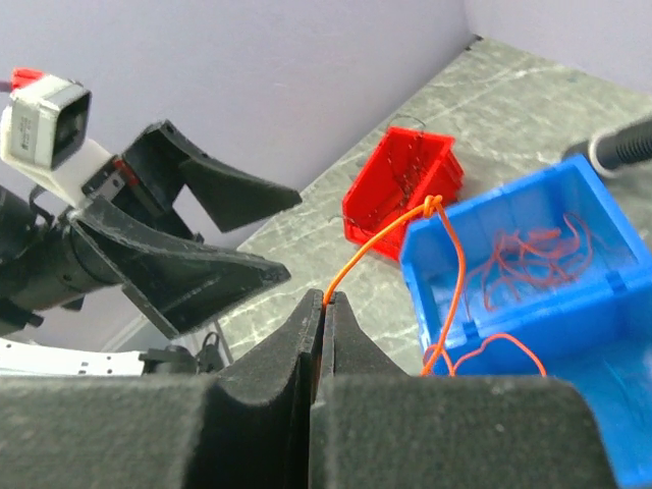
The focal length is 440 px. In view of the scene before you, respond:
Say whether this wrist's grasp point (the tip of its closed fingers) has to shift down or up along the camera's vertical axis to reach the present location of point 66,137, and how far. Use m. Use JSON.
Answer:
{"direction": "up", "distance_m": 0.080}

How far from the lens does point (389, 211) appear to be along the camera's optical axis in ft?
2.285

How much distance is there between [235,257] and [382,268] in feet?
1.360

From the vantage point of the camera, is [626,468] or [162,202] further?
[626,468]

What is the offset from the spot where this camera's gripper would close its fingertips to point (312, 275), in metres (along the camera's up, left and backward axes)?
(-0.032, 0.022, -0.569)

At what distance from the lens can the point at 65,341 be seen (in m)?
0.851

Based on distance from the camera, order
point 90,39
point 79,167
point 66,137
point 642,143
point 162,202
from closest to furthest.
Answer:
point 66,137 → point 79,167 → point 162,202 → point 642,143 → point 90,39

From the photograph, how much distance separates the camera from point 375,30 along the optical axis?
2.490 ft

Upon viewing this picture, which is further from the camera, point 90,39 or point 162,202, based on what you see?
point 90,39

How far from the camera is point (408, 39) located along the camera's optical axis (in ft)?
2.617

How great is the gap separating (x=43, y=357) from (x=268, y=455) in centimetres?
58.4

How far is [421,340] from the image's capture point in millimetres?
507

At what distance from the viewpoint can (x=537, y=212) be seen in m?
0.511

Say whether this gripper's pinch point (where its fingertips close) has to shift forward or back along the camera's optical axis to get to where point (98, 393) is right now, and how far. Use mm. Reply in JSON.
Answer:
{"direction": "back", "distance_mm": 116}

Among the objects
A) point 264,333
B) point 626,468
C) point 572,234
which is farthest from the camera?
point 264,333

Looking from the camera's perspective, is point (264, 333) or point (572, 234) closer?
point (572, 234)

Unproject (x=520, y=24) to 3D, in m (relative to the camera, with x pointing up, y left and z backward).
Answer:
(0.363, -0.321, -0.712)

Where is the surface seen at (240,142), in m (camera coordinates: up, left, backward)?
(0.177, 0.146, -0.769)

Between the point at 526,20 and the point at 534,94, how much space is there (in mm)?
125

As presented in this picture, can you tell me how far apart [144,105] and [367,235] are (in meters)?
0.385

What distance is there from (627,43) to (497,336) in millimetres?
445

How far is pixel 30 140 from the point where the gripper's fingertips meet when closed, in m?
0.201

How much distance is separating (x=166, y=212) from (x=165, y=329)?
3.54 inches

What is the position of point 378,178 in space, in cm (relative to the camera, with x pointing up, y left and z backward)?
(10.1, -8.1, -67.7)

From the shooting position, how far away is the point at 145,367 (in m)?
0.562

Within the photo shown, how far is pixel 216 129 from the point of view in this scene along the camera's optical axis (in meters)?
0.736

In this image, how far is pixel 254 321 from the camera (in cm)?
73.1
